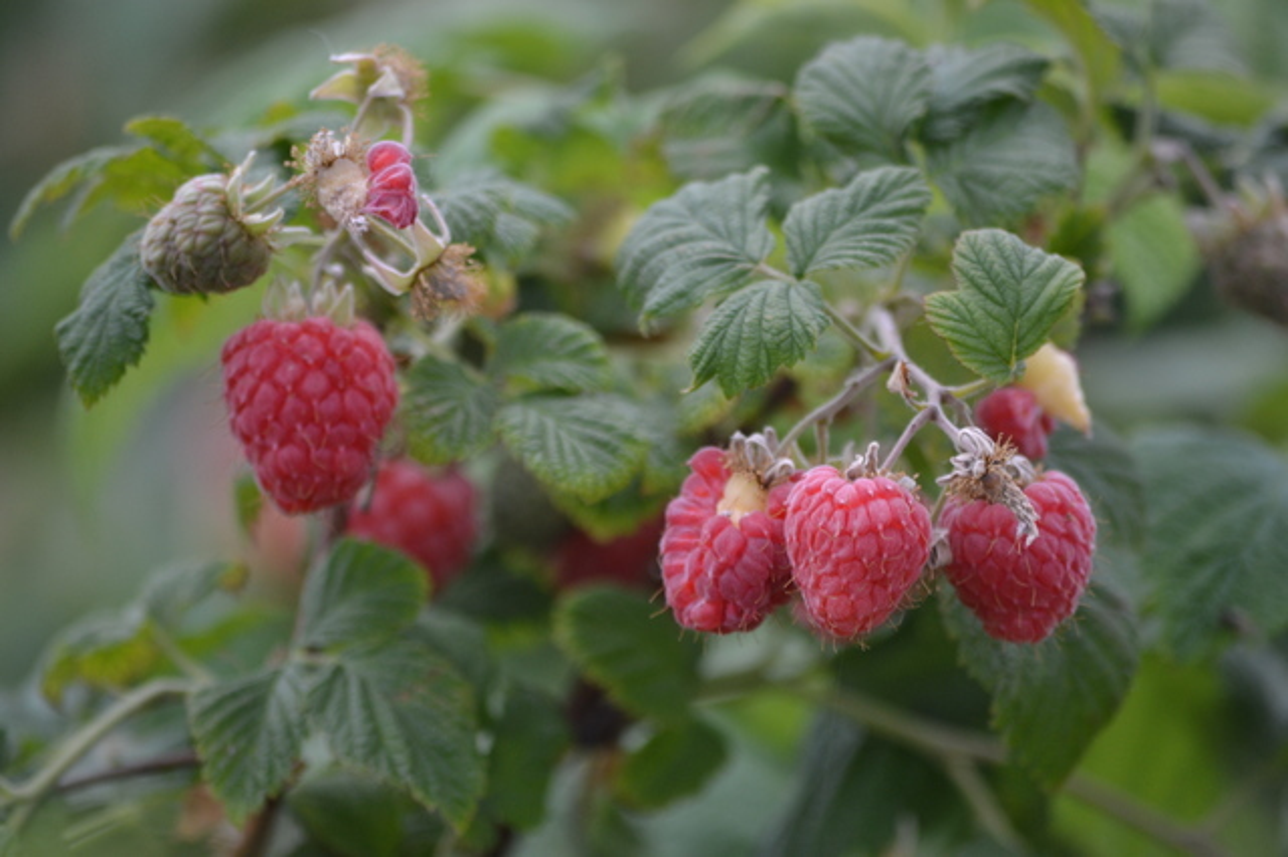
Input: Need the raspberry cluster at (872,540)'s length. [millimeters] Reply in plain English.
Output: My estimate is 53 millimetres.
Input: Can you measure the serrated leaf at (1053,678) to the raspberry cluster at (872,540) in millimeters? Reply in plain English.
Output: Around 56 millimetres, point to point.
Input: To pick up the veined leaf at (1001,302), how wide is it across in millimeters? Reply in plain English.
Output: 17 millimetres or so.
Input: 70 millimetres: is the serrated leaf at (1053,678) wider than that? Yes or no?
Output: No
